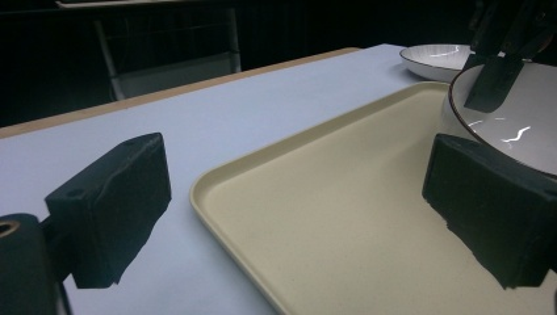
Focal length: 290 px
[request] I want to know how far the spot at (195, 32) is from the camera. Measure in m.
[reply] 1.676
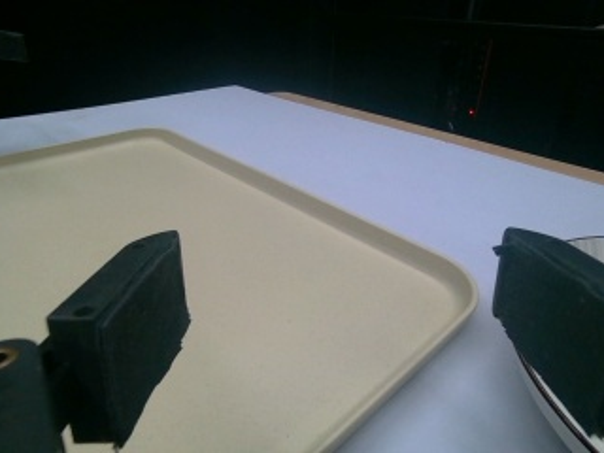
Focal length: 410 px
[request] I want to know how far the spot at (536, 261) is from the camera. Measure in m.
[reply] 0.083
